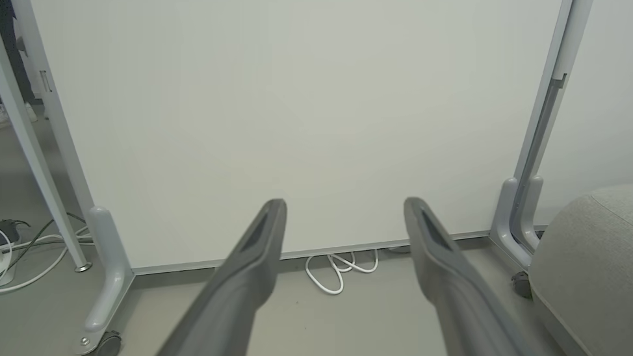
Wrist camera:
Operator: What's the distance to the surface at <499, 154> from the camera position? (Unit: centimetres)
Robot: 74.2 centimetres
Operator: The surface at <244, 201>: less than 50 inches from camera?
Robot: yes
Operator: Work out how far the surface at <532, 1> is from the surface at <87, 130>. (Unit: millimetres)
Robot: 904 millimetres
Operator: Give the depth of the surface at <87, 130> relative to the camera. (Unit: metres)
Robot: 0.634 metres
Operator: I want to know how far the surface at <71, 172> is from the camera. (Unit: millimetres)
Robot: 667 millimetres
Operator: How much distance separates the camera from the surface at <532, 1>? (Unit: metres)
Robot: 0.593 metres
